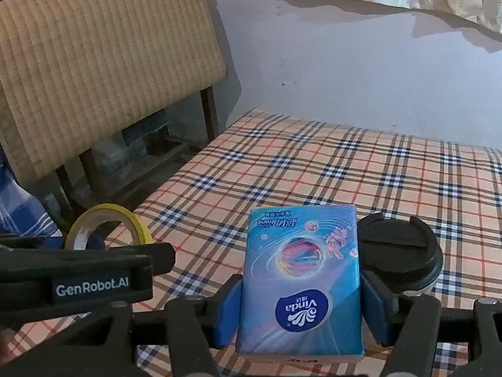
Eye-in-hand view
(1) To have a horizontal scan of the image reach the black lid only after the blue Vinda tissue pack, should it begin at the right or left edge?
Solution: left
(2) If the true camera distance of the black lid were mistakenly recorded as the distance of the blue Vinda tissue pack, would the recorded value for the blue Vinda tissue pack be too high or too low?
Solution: too high
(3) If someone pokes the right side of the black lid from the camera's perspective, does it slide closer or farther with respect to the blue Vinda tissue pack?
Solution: closer
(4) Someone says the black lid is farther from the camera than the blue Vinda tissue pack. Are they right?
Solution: yes
